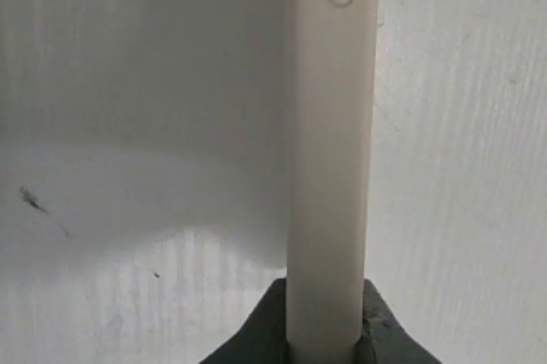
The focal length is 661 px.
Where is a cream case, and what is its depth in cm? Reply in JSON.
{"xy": [331, 56], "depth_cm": 8.8}
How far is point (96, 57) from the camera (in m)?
0.145
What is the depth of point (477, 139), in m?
0.194
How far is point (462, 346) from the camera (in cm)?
22.2
